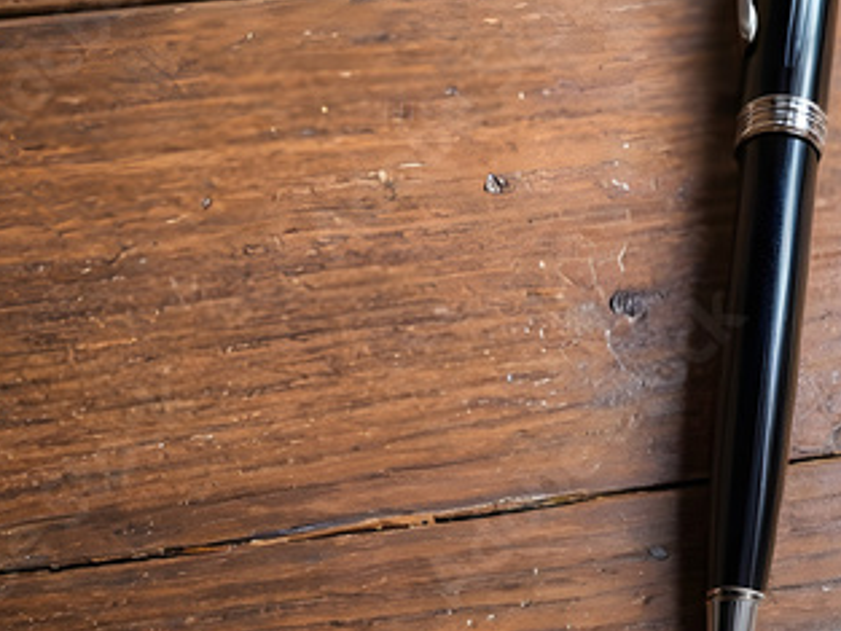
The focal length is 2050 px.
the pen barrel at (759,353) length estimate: 0.062 m
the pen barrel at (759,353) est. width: 0.010 m
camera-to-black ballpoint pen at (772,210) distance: 0.285 m
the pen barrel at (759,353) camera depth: 0.280 m
